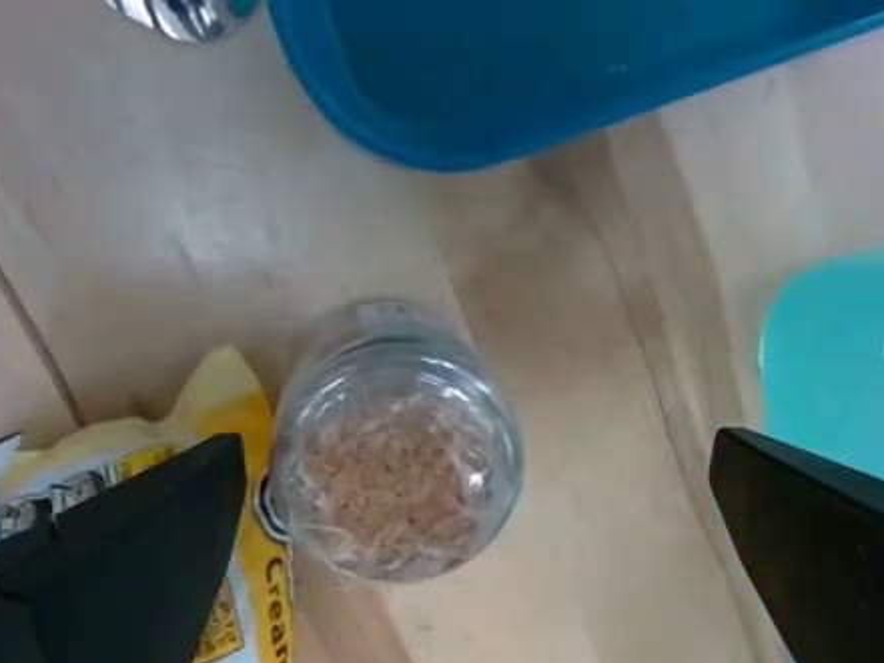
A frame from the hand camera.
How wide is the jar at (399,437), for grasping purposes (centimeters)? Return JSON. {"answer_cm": 3.6}
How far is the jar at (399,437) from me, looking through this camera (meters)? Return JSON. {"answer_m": 0.092}
